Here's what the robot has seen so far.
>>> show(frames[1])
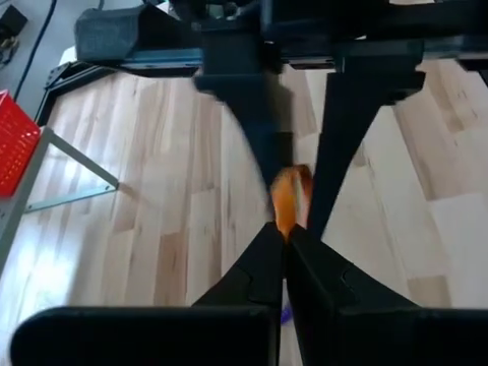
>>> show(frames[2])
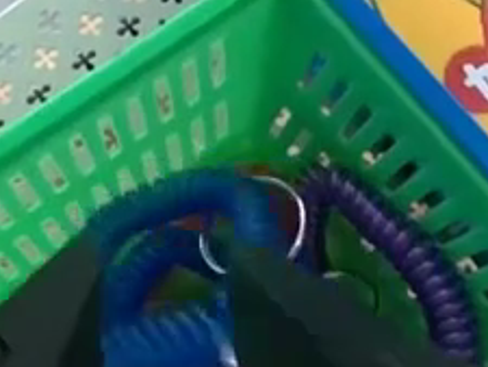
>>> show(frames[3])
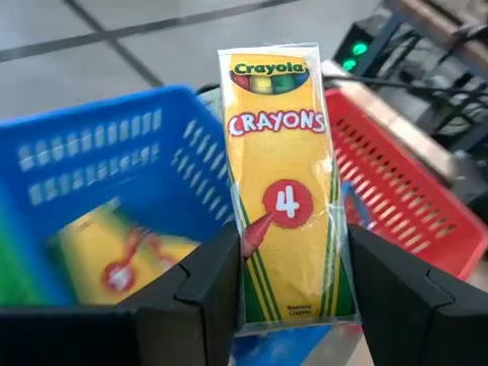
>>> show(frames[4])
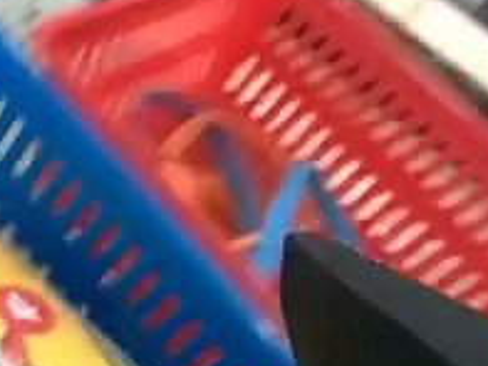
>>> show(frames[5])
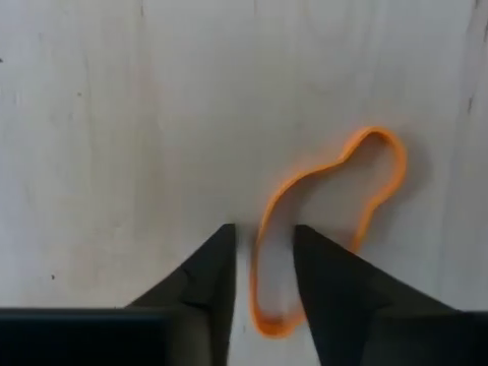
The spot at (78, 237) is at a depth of 11 centimetres.
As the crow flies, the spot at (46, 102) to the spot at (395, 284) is 10 centimetres.
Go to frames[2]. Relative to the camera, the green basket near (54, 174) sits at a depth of 14 centimetres.
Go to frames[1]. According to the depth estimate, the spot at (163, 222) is 44 centimetres from the camera.
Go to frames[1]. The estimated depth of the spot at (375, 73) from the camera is 11 centimetres.
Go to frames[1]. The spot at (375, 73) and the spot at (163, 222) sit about 37 centimetres from each other.
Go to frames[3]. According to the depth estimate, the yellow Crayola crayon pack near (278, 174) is 10 centimetres from the camera.
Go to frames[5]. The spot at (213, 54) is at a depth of 9 centimetres.
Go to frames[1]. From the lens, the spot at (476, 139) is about 32 centimetres away.
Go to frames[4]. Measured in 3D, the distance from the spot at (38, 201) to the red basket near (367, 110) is 12 centimetres.
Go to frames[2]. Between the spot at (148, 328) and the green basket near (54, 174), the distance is 4 centimetres.
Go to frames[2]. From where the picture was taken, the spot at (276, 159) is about 18 centimetres away.
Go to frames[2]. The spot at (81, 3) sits 20 centimetres from the camera.
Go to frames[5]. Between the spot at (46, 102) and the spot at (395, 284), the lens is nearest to the spot at (395, 284).
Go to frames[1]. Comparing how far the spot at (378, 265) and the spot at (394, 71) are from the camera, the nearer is the spot at (394, 71).
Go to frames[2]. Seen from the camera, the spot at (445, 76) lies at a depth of 16 centimetres.
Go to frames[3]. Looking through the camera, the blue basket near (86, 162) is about 18 centimetres away.
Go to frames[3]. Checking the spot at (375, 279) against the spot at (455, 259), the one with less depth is the spot at (375, 279).
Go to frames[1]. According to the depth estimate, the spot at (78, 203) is 53 centimetres from the camera.
